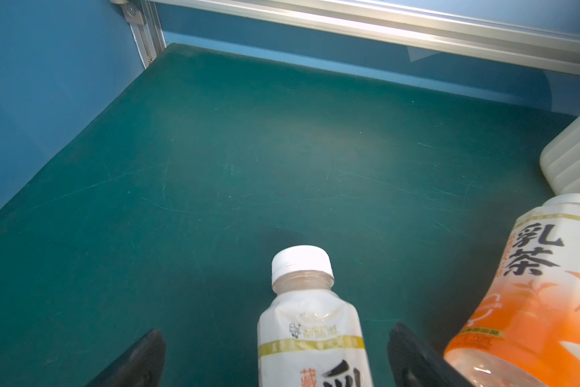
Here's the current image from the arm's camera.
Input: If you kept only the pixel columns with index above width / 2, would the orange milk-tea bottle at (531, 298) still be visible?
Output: yes
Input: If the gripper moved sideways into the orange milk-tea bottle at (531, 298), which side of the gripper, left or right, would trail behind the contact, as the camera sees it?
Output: left
